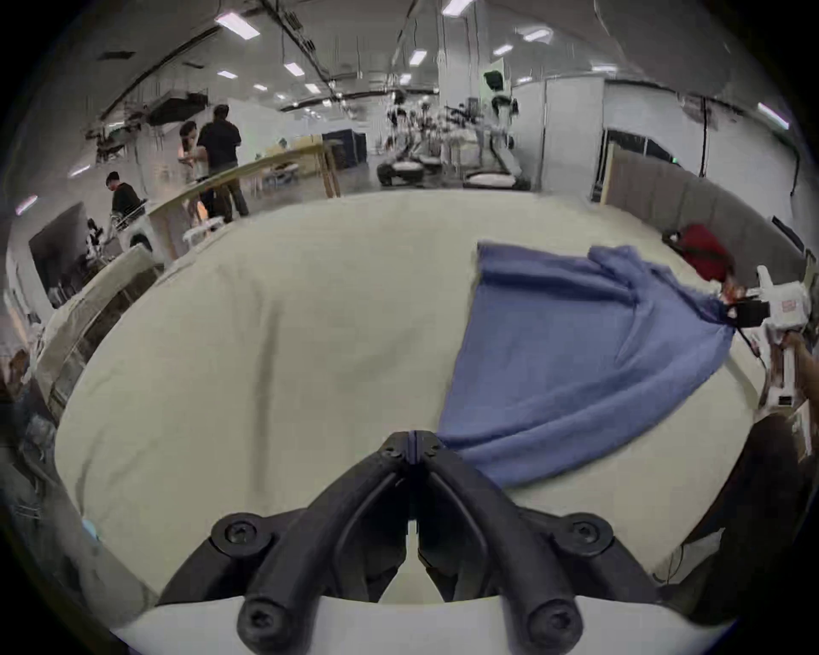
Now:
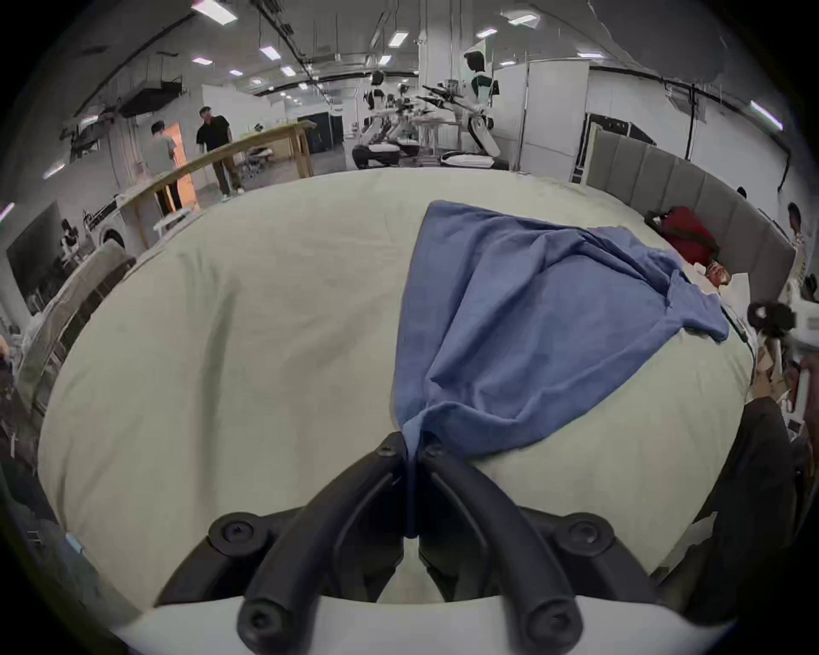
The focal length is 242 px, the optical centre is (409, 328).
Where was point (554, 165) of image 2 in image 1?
[574, 182]
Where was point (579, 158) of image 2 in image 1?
[598, 175]
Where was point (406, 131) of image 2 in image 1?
[429, 150]
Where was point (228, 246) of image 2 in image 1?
[267, 263]
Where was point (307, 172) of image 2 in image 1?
[333, 188]
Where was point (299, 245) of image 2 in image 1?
[338, 267]
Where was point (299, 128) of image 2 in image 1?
[325, 146]
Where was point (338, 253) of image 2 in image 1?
[377, 276]
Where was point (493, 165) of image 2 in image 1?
[515, 184]
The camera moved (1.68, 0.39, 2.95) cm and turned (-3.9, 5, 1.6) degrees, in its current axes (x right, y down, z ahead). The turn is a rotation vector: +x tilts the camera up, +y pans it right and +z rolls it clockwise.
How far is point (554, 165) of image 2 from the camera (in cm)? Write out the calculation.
Match in image 1: (574, 182)
Lens distortion: too large to triangulate
Estimated depth: about 211.7 cm
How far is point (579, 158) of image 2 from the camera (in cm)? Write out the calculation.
Match in image 1: (598, 175)
Lens distortion: too large to triangulate
Estimated depth: about 178.6 cm
